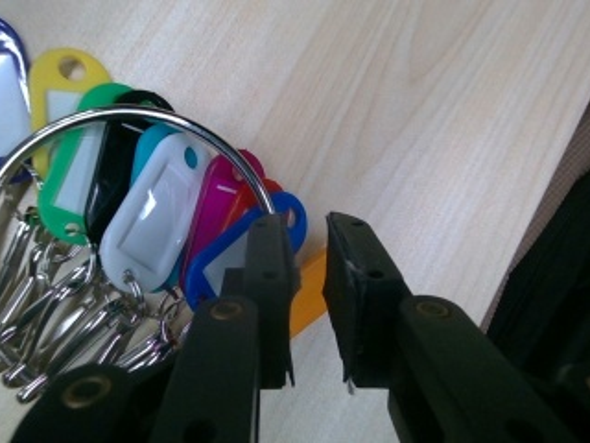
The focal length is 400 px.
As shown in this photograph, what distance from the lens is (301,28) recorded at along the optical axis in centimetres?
13.2

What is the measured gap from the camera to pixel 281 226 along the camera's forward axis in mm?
93

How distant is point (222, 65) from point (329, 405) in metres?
0.119

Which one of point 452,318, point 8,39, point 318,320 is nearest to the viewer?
point 452,318

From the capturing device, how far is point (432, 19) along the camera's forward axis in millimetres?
146

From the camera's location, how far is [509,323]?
0.217 m

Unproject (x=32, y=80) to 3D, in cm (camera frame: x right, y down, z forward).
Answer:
(-7.2, -3.8, 10.4)

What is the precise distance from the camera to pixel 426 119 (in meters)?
0.147

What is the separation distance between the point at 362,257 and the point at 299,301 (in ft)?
0.146

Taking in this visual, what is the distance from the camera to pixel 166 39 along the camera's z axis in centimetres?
11.9

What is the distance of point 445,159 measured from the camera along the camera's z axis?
0.150 m

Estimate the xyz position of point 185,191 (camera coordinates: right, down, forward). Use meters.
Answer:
(-0.031, -0.009, 0.111)

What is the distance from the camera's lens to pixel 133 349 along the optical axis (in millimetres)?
119

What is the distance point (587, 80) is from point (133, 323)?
193 millimetres

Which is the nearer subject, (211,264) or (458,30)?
(211,264)

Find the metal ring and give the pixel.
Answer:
[13,168]

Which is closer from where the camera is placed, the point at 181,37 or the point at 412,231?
the point at 181,37

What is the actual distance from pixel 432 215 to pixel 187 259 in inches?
3.53
